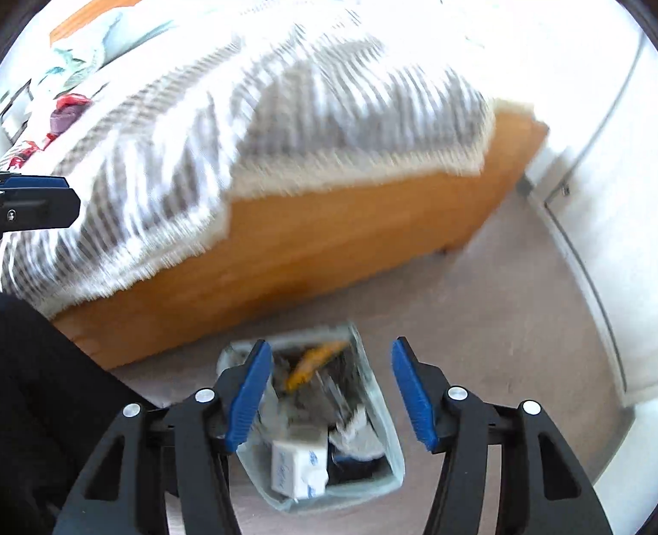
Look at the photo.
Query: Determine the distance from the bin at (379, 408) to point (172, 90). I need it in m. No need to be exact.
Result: About 0.48 metres.
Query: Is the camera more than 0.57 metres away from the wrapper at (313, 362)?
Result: No.
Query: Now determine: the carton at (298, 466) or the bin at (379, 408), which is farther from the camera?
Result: The bin.
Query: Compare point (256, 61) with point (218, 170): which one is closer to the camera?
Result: Point (218, 170).
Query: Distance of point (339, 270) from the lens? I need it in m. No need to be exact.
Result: About 0.46 metres.
